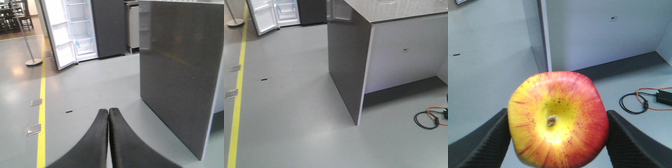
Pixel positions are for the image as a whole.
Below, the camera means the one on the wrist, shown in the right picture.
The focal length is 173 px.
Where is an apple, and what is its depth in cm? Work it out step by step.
Pixel: (557, 119)
Edges: (508, 119), (608, 119)
Span in pixels = 608 - 508 = 100 px
Actual span ~ 6.0 cm
Depth = focal length * actual span / span in pixels = 173 * 6.0 / 100 = 10.4 cm
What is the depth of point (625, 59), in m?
1.606
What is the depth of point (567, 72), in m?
0.117
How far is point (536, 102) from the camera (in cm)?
10.2
